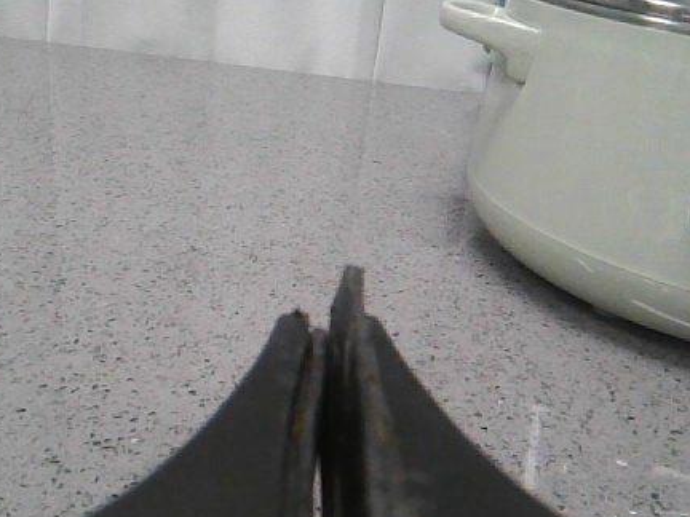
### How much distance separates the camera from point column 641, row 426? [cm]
28.7 centimeters.

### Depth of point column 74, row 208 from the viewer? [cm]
39.9 centimeters.

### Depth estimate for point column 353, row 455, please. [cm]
9.3 centimeters.

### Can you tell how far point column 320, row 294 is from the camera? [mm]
347 millimeters.

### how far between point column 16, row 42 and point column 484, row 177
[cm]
53.4 centimeters.

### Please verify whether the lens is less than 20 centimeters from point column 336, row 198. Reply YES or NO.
NO.

